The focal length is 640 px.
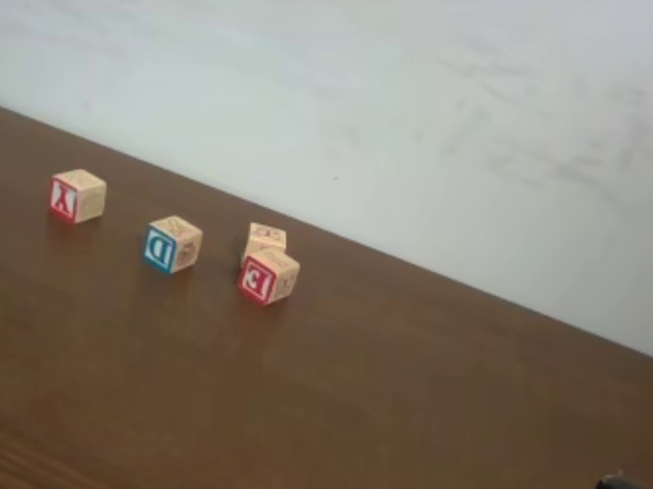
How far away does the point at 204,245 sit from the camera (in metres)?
0.532

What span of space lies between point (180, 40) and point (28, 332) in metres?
0.344

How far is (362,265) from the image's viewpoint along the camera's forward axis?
59.7 centimetres

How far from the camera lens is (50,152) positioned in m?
0.590

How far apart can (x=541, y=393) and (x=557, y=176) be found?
200 millimetres

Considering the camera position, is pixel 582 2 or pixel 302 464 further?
pixel 582 2

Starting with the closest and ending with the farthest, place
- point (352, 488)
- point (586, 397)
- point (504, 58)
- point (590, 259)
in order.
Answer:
point (352, 488) < point (586, 397) < point (504, 58) < point (590, 259)

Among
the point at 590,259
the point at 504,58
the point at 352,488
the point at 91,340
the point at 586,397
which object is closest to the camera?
the point at 352,488

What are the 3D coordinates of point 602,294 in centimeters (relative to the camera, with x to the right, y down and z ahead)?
(25.8, 4.8, 62.3)

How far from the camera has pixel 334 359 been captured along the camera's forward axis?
446 millimetres

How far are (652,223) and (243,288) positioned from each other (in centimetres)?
36.9

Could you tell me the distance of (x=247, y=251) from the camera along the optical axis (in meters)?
0.503

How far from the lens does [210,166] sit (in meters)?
0.644

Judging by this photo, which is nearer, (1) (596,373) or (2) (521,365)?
(2) (521,365)

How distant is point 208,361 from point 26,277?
0.136 metres

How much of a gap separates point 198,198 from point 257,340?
21.8 centimetres

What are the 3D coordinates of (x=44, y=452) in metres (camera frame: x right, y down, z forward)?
(-0.136, 0.100, 0.292)

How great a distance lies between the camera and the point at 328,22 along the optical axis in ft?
1.889

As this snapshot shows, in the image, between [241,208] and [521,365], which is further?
[241,208]

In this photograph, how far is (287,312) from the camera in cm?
48.2

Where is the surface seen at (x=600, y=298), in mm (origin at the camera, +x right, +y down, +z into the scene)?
(257, 52, 624)

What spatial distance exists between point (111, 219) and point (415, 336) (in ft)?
0.867

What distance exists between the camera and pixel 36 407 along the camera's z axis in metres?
0.315
